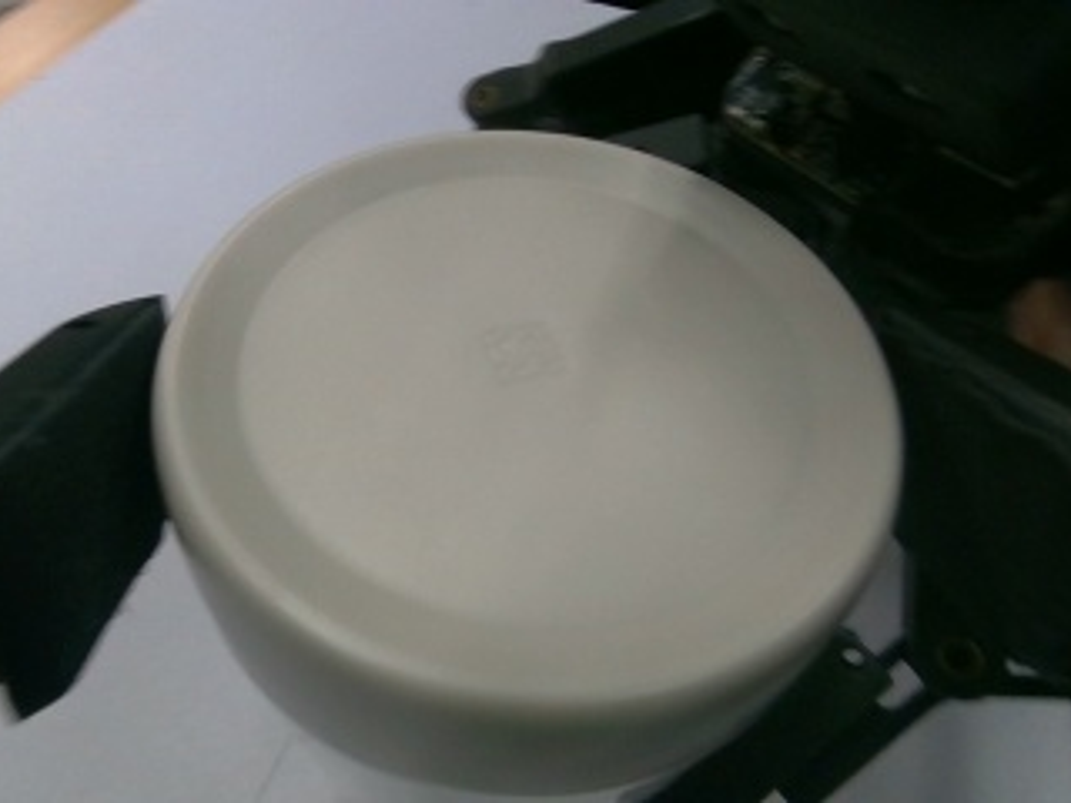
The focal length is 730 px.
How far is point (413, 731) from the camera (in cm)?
6.3
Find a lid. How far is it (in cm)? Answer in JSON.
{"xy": [527, 439], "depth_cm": 7.4}
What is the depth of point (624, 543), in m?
0.068
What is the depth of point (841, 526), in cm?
6.8
